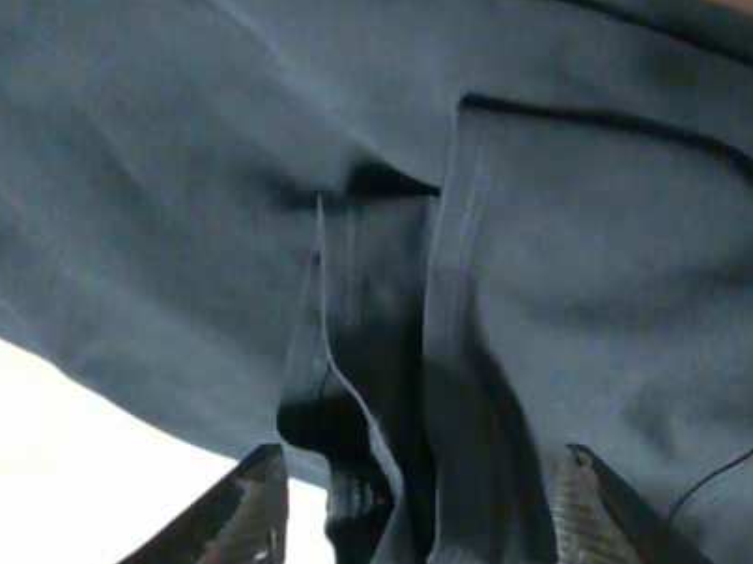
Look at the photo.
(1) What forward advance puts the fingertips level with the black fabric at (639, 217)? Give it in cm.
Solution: 8.3
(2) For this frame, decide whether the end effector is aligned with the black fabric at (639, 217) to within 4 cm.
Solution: no
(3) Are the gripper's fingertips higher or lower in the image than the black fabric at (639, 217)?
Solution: lower
